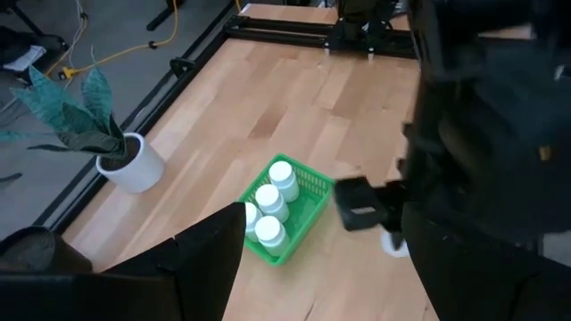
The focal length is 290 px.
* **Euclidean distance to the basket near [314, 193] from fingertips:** 0.38 metres
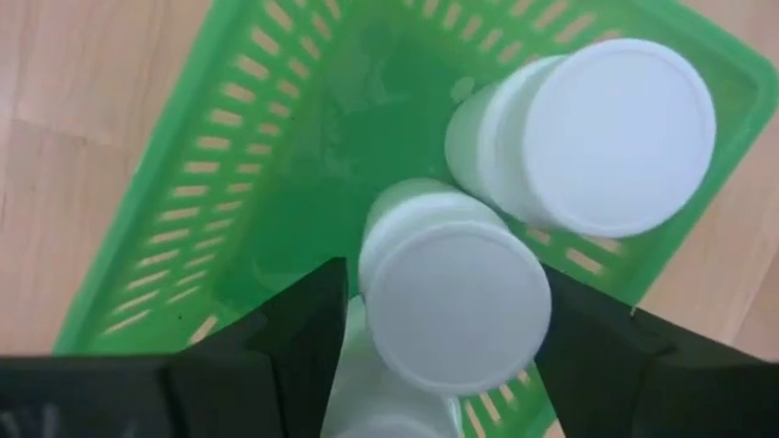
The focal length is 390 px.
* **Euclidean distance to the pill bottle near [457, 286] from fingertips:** 0.04 metres
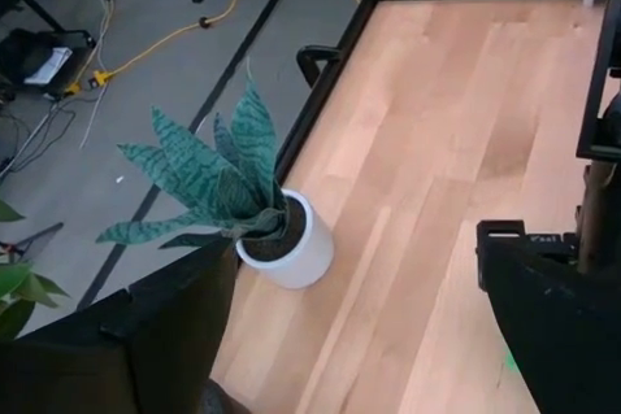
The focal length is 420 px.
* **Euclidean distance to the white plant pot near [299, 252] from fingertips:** 0.33 metres
